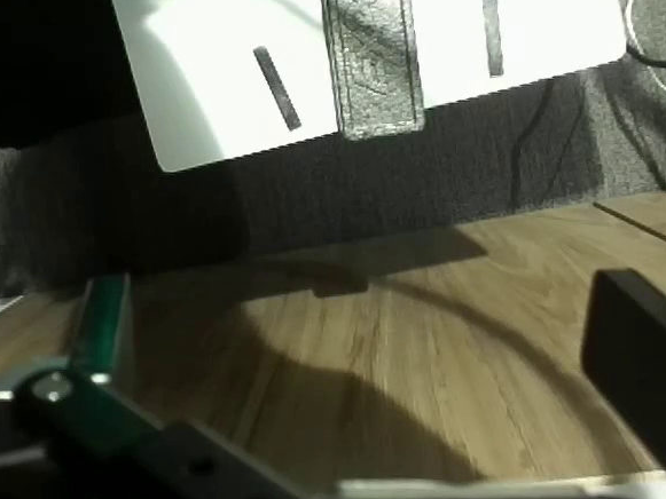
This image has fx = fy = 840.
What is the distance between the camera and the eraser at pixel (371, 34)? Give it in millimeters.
around 510 mm
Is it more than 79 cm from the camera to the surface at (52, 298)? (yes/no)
yes
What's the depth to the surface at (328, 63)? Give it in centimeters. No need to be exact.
around 54 cm
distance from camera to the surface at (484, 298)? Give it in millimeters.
around 895 mm
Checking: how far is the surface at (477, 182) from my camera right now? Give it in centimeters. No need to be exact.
around 133 cm
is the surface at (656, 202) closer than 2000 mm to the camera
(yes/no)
yes
